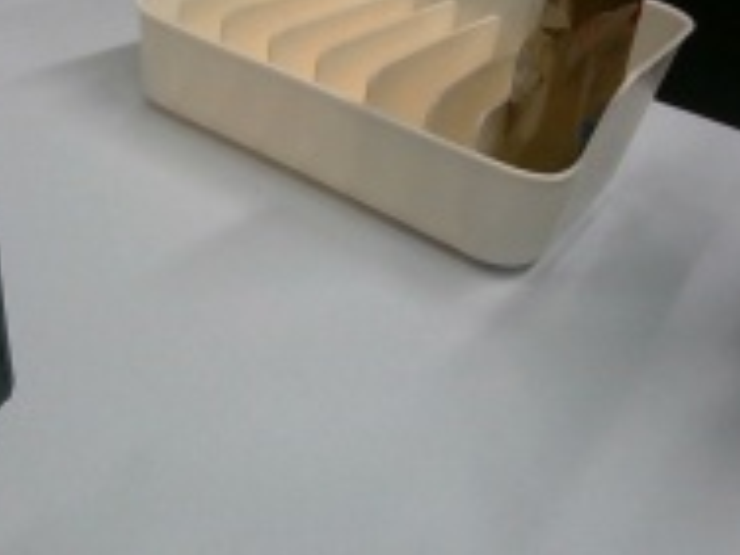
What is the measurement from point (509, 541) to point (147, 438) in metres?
0.104

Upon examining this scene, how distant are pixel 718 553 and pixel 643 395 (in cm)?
6.4

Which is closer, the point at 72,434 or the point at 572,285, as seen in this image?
the point at 72,434

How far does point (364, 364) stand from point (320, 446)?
0.041 m

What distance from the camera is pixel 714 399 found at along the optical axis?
310 millimetres

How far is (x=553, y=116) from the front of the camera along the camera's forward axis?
317 millimetres

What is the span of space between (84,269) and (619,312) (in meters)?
0.205

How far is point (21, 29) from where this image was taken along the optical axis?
1.498 ft

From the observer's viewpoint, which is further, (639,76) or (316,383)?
(639,76)

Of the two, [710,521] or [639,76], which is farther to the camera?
[639,76]

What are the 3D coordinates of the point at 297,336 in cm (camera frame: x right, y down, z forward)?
(-2.5, 2.0, 29.3)

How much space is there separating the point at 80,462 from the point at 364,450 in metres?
0.081

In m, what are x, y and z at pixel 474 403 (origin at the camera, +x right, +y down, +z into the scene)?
(0.034, 0.040, 0.283)

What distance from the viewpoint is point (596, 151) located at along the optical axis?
336 millimetres

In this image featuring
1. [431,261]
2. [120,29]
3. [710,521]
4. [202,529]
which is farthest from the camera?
[120,29]

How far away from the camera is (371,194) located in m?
0.356

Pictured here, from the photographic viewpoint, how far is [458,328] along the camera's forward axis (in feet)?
1.031

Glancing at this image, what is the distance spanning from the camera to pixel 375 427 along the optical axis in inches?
10.46

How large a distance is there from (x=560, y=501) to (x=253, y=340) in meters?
0.108

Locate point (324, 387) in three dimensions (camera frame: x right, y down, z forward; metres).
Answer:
(-0.015, 0.035, 0.276)

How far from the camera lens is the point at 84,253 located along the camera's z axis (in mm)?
306

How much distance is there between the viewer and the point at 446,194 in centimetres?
33.3

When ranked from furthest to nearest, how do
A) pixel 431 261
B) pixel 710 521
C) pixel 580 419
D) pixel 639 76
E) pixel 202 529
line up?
1. pixel 431 261
2. pixel 639 76
3. pixel 580 419
4. pixel 710 521
5. pixel 202 529
